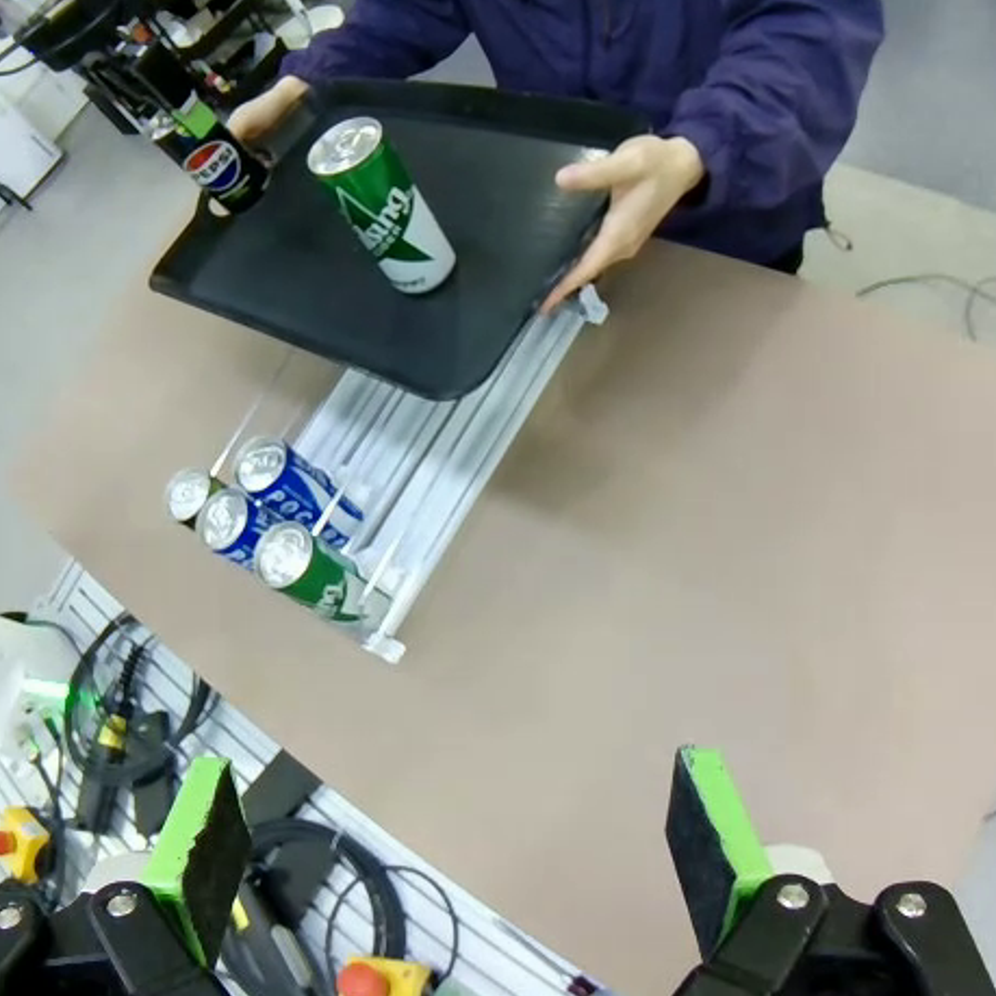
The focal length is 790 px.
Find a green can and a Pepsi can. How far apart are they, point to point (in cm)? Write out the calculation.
Green can: pixel (382, 207), depth ≈ 49.8 cm
Pepsi can: pixel (235, 521), depth ≈ 59.8 cm
Difference in the image plane ≈ 24.6 cm
Depth difference = 59.8 - 49.8 = 10.0 cm
Total distance = √(difference in the image plane² + depth difference²) = √(24.6² + 10.0²) = 26.6 cm
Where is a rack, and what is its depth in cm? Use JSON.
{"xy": [413, 458], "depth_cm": 72.7}
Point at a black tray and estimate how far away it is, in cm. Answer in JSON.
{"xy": [283, 267], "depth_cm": 64.6}
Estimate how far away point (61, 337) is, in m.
2.774
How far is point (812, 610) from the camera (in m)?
0.551
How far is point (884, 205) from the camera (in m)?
1.664
